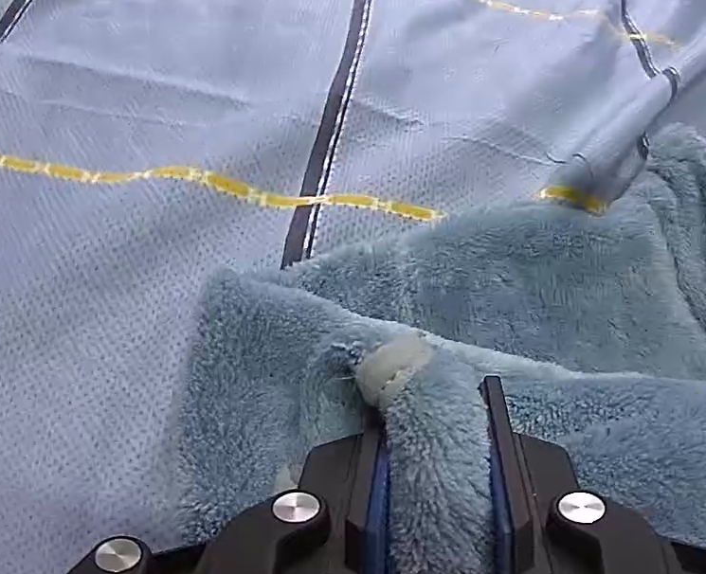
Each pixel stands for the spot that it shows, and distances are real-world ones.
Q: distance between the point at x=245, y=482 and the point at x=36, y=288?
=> About 8.7 cm
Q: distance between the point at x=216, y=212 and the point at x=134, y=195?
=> About 2.8 cm
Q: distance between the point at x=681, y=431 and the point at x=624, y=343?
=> About 4.1 cm
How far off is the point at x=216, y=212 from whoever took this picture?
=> About 17.5 cm
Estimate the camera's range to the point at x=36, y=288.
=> About 15.3 cm
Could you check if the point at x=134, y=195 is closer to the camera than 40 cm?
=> Yes
